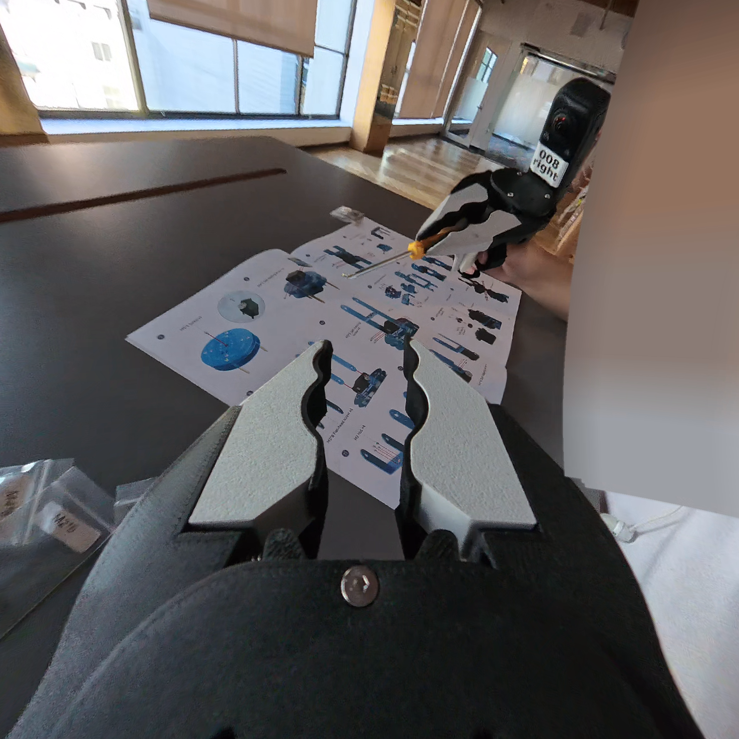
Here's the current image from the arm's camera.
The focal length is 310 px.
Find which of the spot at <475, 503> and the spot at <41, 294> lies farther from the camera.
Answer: the spot at <41, 294>
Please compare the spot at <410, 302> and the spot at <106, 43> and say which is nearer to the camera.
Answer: the spot at <410, 302>
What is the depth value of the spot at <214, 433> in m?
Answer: 0.084 m
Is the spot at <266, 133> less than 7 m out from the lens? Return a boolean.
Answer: true
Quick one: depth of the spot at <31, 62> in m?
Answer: 2.276 m
